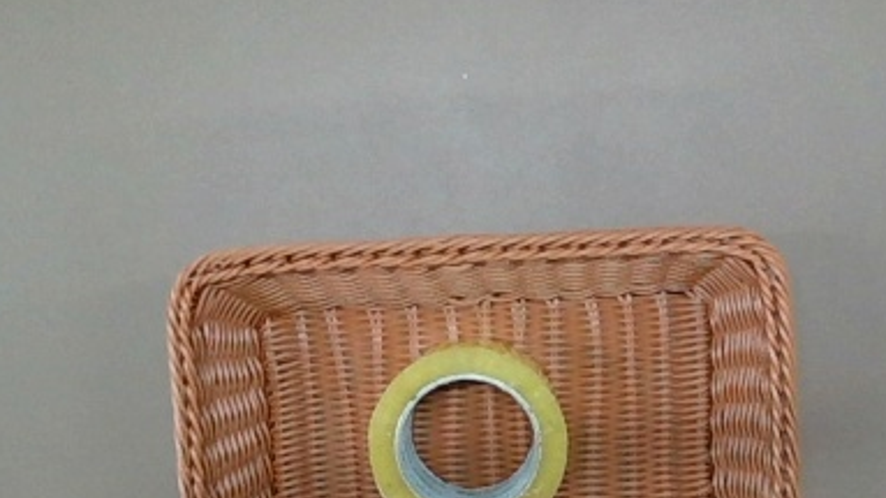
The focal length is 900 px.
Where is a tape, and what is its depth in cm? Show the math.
Pixel: (468, 441)
Endpoints: (368, 442), (567, 442)
Size in pixels = 567 - 368 = 199 px
Real size: about 11.6 cm
Depth = focal length * real size / size in pixels = 900 * 11.6 / 199 = 52.5 cm
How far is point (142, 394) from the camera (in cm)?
56.6
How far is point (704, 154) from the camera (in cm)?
55.4
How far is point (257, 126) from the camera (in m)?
0.55
